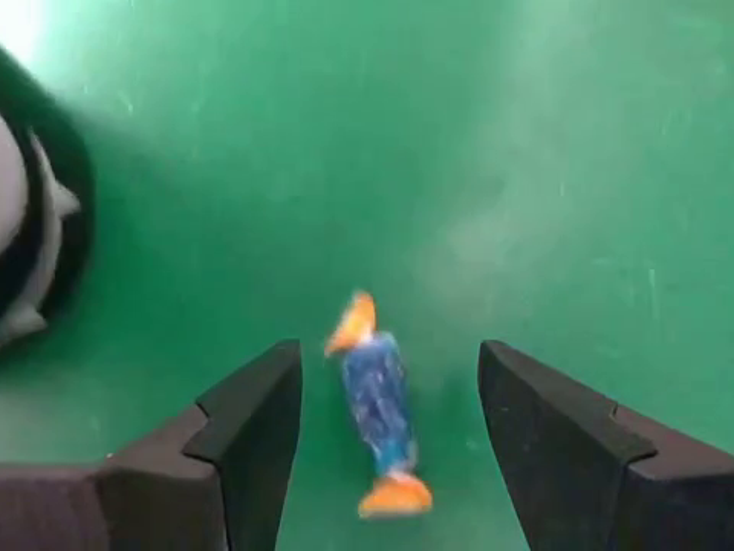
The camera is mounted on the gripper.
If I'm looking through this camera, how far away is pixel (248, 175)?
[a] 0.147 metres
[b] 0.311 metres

a

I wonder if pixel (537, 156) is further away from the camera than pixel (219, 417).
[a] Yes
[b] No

a

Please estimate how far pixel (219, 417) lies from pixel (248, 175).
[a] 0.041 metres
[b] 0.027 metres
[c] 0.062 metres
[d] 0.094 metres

d

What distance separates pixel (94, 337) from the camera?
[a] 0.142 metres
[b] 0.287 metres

a

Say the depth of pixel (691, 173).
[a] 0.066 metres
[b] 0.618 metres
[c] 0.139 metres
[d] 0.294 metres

c

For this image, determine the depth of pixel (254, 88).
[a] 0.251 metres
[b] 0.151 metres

b

